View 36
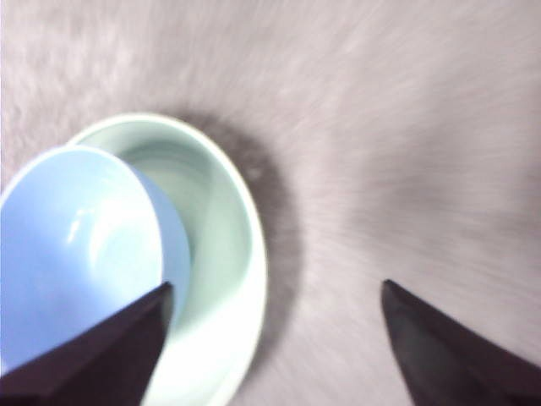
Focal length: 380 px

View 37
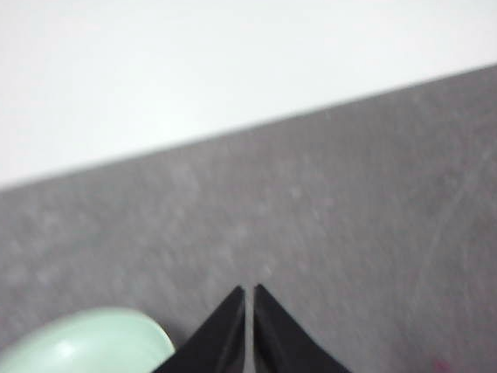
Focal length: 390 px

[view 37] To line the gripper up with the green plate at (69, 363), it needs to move 151 mm left.
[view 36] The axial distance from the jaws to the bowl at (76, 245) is 121 mm.
